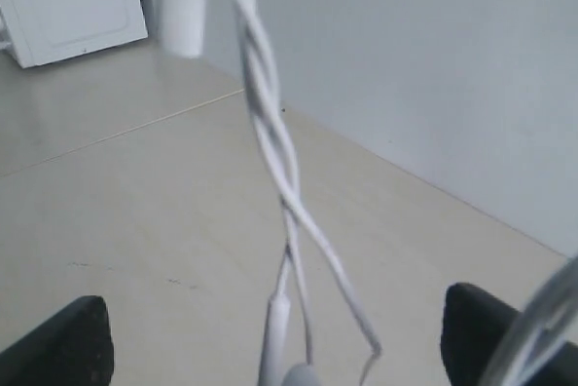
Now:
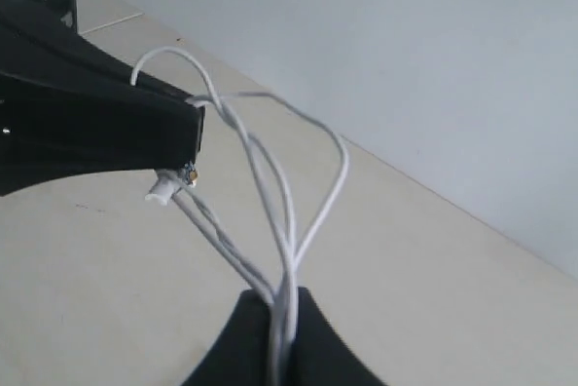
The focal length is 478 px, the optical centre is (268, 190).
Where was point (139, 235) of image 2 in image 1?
[234, 319]
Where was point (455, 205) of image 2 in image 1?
out of view
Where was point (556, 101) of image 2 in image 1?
out of view
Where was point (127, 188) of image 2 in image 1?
[226, 263]
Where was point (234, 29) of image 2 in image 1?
[349, 95]
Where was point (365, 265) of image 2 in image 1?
hidden
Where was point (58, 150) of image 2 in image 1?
moved
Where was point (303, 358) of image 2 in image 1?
on the gripper
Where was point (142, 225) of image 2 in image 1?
[238, 308]
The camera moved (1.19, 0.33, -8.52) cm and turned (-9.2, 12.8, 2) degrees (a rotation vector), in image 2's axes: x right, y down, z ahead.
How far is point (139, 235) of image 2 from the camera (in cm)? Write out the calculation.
Match in image 1: (234, 319)
Lens distortion: small
Without the rotation = (234, 319) rotated by (9.2, -12.8, -2) degrees = (129, 246)
Disparity in y = 246 − 235 = 11 px
Pixels from centre = 246 − 190 = 56 px
Depth = (focal length × move down − pixels from centre × move ahead) / disparity = (478 × 0.33 − 56 × (-8.52)) / 11 = (157.74 − (-477.12)) / 11 = 634.86 / 11 = 57.7 cm
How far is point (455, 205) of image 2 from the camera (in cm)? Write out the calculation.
Match in image 1: out of view, so can't triangulate
Depth by eye ≈ 63.1 cm
